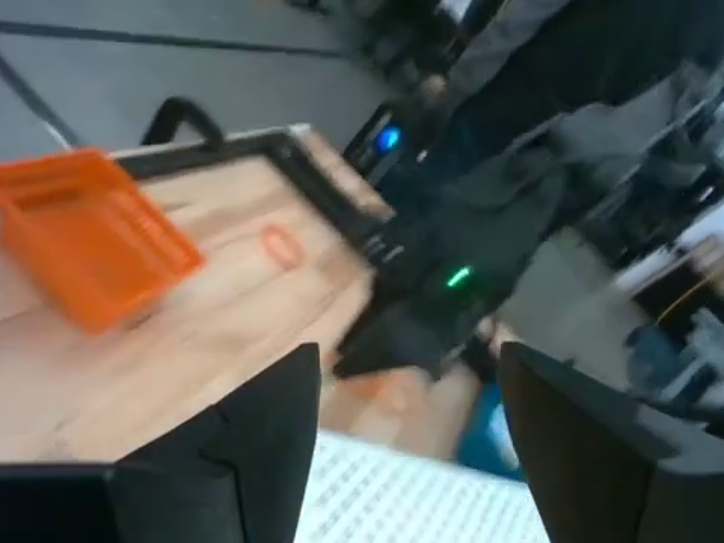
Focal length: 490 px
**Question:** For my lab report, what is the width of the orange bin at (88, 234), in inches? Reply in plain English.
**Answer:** The width across the orange bin at (88, 234) works out to 6.2 inches.

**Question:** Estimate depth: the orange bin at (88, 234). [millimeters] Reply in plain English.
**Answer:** Looking through the camera, the orange bin at (88, 234) is about 451 millimeters away.

